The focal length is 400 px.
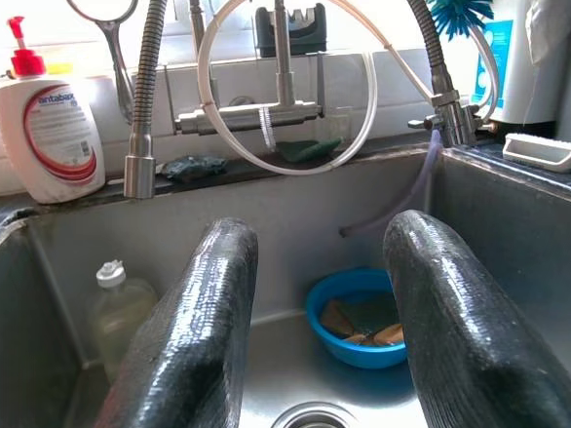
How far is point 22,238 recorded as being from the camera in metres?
0.41

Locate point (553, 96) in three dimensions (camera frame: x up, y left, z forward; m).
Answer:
(0.137, -0.311, 0.436)

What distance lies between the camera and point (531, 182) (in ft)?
1.25

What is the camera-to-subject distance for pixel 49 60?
1.480ft

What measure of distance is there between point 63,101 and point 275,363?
0.38 meters

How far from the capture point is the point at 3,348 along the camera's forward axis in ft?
1.11

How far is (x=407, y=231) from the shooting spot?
0.09m

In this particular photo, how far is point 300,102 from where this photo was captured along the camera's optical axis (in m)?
0.47

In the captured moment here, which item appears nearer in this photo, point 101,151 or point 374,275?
point 101,151

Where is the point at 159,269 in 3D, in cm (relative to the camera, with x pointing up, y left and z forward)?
(-6.8, 15.5, 47.8)

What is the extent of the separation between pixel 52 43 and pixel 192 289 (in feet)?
1.66

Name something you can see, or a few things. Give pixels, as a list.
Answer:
- small clear bottle (116,303)

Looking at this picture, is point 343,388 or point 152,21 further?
point 343,388

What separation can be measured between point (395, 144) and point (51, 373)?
49.8 cm

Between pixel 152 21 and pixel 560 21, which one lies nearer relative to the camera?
pixel 152 21

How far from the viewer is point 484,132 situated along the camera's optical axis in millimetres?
507

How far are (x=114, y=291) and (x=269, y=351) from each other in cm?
20.6

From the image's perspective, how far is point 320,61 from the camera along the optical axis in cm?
48.9
